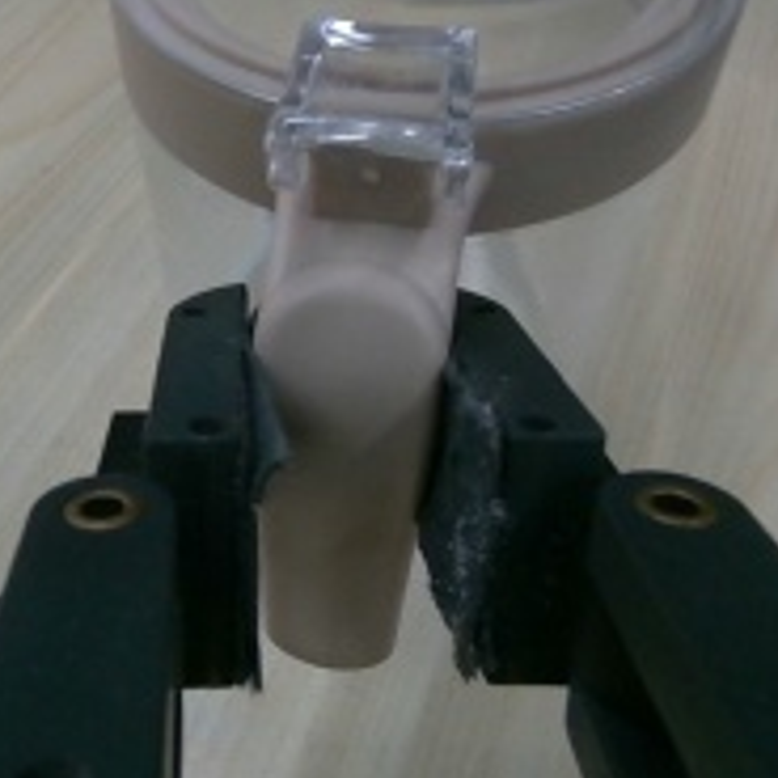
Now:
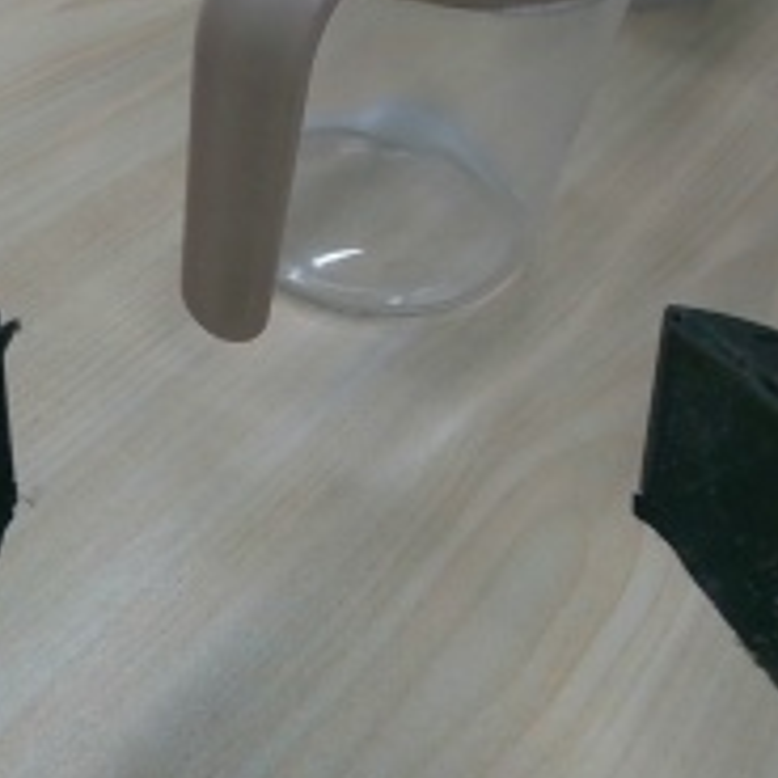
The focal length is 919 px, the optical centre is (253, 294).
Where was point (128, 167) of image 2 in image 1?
[87, 387]
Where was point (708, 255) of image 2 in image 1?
[768, 303]
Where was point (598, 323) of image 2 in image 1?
[691, 437]
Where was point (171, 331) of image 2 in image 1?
hidden
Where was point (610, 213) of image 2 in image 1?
[646, 278]
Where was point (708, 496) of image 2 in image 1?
on the gripper
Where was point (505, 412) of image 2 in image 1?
hidden
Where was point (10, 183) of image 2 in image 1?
out of view
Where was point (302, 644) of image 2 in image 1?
out of view
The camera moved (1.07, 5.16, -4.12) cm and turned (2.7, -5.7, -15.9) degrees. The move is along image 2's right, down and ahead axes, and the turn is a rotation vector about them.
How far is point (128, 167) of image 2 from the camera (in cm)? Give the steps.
In image 1: (87, 387)
Lens distortion: small
With the camera's turn undone = (87, 387) rotated by (-2.7, 5.7, 15.9) degrees = (154, 393)
Parallax in y = 393 - 167 = 226 px
Pixels from centre = 393 - 294 = 99 px
Depth = (focal length · move down - pixels from centre · move ahead) / parallax = (919 · 5.16 - 99 · (-4.12)) / 226 = (4742.04 - (-407.88)) / 226 = 5149.92 / 226 = 22.8 cm
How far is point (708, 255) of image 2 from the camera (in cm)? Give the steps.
In image 1: (768, 303)
Lens distortion: small
With the camera's turn undone = (768, 303) rotated by (-2.7, 5.7, 15.9) degrees = (867, 512)
Parallax in y = 512 - 255 = 257 px
Pixels from centre = 512 - 294 = 218 px
Depth = (focal length · move down - pixels from centre · move ahead) / parallax = (919 · 5.16 - 218 · (-4.12)) / 257 = (4742.04 - (-898.16)) / 257 = 5640.2 / 257 = 21.9 cm
